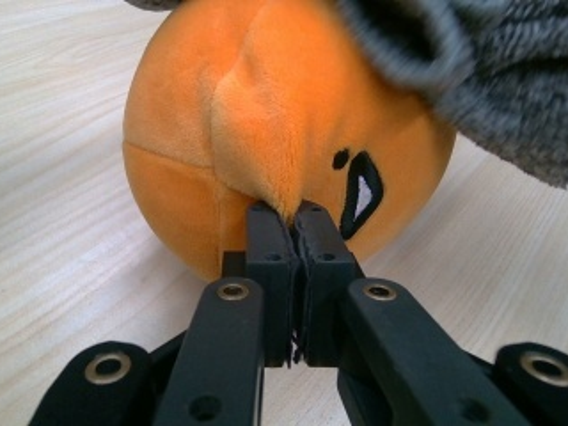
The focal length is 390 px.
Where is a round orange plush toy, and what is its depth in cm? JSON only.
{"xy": [267, 119], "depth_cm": 8.7}
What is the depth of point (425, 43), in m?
0.10
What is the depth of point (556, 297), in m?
0.19
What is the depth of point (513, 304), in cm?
18.8
